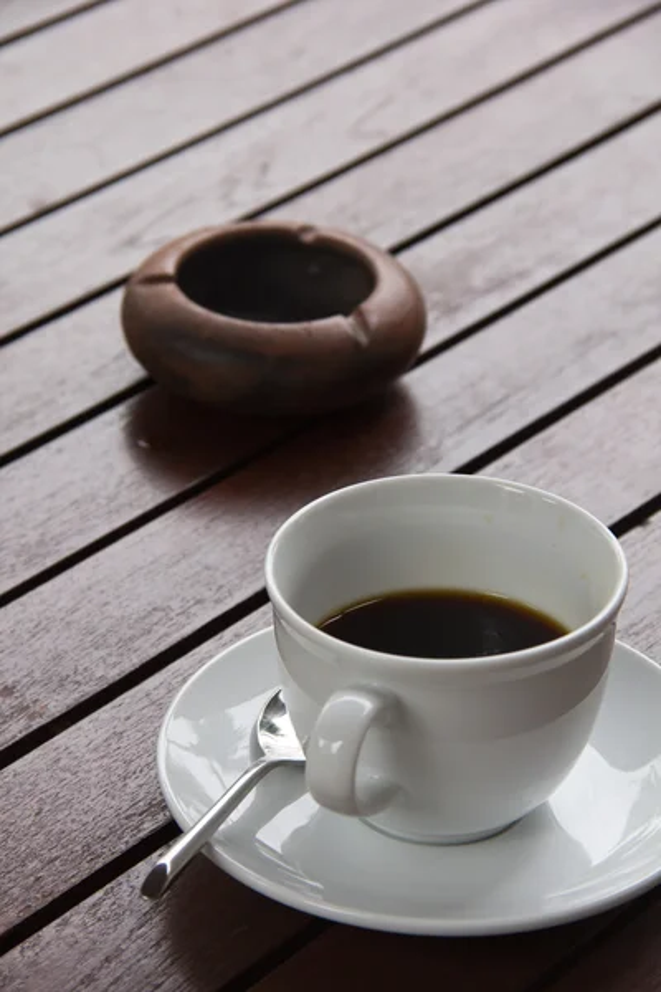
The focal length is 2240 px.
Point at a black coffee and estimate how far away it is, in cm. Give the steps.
Location: (442, 625)
Edges: (319, 625), (564, 629)
Size in the image = sqrt((564 - 319)**2 + (629 - 625)**2) = 245 px
Real size ~ 6.5 cm
Distance = focal length * real size / size in the image = 2240 * 6.5 / 245 = 59.4 cm
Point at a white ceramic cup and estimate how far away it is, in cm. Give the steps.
Location: (442, 706)
Edges: (415, 839), (468, 478)
Size in the image = sqrt((468 - 415)**2 + (839 - 478)**2) = 365 px
Real size ~ 9.0 cm
Distance = focal length * real size / size in the image = 2240 * 9.0 / 365 = 55.2 cm
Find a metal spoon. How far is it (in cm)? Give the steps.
Location: (210, 822)
Edges: (147, 898), (290, 720)
Size in the image = sqrt((290 - 147)**2 + (898 - 720)**2) = 228 px
Real size ~ 5.8 cm
Distance = focal length * real size / size in the image = 2240 * 5.8 / 228 = 57.0 cm
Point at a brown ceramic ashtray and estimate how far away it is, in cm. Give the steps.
Location: (271, 318)
Edges: (123, 314), (423, 321)
Size in the image = sqrt((423 - 123)**2 + (321 - 314)**2) = 300 px
Real size ~ 10.4 cm
Distance = focal length * real size / size in the image = 2240 * 10.4 / 300 = 77.7 cm
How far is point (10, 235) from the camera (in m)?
0.909
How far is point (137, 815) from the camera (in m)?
0.600
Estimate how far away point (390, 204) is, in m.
0.919
